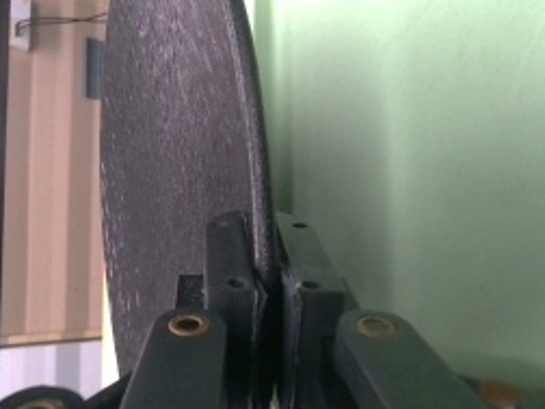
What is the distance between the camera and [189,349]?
0.065 m

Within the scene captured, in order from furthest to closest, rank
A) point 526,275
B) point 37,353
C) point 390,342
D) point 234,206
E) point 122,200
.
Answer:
point 37,353 > point 122,200 > point 526,275 > point 234,206 > point 390,342

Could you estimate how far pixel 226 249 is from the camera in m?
0.091

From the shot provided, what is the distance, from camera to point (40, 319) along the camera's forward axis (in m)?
1.363

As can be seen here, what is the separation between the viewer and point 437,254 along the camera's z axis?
6.91 inches

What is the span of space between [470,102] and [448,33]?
0.028m

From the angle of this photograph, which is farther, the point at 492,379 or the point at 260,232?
the point at 492,379

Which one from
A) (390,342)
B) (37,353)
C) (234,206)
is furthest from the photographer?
(37,353)

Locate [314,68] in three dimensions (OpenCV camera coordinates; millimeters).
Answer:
(19, -66, 237)

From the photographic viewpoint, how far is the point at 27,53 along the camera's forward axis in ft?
4.677

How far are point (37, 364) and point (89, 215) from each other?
1.625 feet

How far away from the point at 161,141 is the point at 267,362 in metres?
0.124

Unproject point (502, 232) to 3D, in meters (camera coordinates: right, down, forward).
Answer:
(0.072, 0.009, 0.158)

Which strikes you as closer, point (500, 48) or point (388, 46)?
point (500, 48)

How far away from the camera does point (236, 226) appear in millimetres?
102

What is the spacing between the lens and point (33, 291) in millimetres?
1364

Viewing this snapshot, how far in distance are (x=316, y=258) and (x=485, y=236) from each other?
9.5 centimetres

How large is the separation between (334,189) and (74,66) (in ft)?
5.042

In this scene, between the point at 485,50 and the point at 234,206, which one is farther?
the point at 485,50

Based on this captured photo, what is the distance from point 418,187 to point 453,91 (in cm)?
3.5

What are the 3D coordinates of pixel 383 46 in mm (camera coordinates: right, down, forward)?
(44, -64, 202)

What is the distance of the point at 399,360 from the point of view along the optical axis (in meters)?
0.066

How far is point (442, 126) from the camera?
179 millimetres
